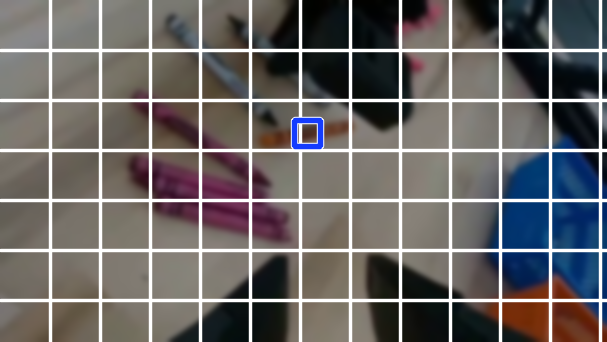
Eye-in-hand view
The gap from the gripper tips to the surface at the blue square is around 17cm.
